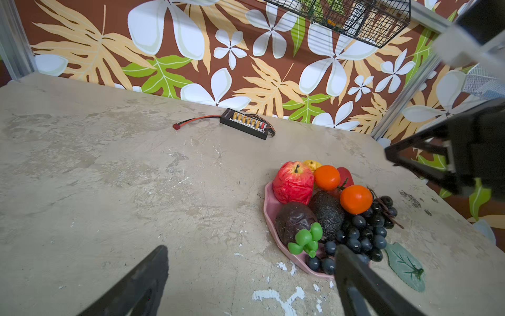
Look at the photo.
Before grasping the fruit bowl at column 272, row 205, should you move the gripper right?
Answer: yes
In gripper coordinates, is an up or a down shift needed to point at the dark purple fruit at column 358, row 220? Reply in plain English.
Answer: To aim directly at the dark purple fruit at column 358, row 220, the end effector must shift, in its own frame, down.
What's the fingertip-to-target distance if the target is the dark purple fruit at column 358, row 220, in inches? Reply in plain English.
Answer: The gap from the gripper tips to the dark purple fruit at column 358, row 220 is around 9.5 in.
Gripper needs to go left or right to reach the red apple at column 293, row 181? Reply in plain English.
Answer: To bring the tool in line with the red apple at column 293, row 181, nudge it right.
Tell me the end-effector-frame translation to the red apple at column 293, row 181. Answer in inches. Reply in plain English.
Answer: The hand-frame displacement from the fingertips to the red apple at column 293, row 181 is 2.7 in right, 3.0 in down and 7.0 in forward.
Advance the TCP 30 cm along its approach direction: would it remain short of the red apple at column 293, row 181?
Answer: no
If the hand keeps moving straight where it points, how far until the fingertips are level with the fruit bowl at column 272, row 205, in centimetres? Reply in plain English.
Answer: Looking down the gripper's axis, the fingertips are behind the fruit bowl at column 272, row 205 by 18.0 cm.
